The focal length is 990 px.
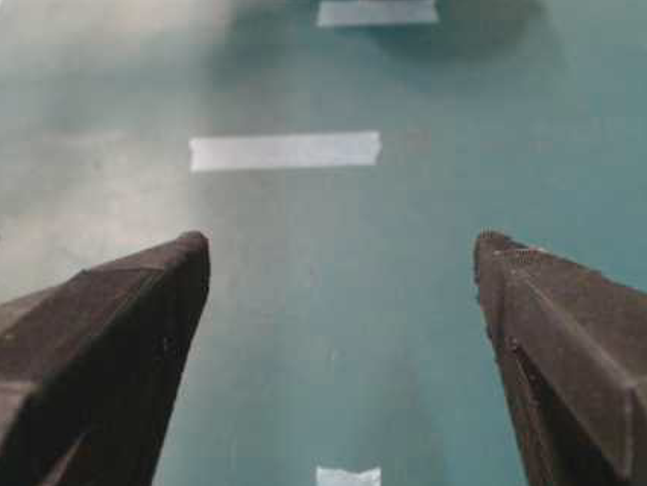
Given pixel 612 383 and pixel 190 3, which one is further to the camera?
pixel 190 3

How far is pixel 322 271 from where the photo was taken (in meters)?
0.33

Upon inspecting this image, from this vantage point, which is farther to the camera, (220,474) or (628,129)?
(628,129)

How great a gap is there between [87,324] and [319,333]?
209 millimetres

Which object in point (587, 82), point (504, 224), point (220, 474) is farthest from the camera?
point (587, 82)

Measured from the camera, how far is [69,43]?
417 mm

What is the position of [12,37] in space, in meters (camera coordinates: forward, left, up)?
(0.421, 0.132, 0.087)

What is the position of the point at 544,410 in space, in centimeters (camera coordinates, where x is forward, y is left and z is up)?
(12.7, -2.9, -2.2)

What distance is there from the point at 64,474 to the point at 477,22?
0.34m

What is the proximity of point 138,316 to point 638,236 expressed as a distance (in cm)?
25.4

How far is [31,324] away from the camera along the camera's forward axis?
10.8 cm

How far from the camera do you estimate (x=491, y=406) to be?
296 millimetres

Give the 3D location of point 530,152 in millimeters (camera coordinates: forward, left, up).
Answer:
(368, -78, 34)

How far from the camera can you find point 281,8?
1.419ft

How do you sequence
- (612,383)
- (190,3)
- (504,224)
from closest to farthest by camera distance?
1. (612,383)
2. (504,224)
3. (190,3)

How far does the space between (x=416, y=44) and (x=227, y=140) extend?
0.314 feet

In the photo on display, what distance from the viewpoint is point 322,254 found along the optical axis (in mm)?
337

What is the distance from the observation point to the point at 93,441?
0.13m

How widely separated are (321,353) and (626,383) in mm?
223

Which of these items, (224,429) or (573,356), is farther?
(224,429)

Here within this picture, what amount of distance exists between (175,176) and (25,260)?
0.06 meters

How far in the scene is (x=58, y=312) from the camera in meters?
0.11

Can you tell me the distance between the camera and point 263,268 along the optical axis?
333mm
